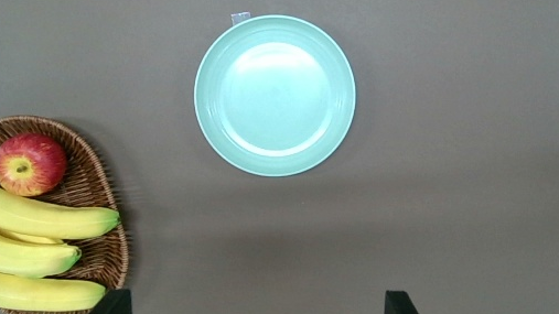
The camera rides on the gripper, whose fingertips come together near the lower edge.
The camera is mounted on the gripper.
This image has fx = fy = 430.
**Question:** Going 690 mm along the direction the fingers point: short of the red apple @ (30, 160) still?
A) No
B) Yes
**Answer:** A

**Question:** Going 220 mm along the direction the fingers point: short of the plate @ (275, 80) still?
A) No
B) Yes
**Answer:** B

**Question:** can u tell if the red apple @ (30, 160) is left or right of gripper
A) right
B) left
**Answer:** B

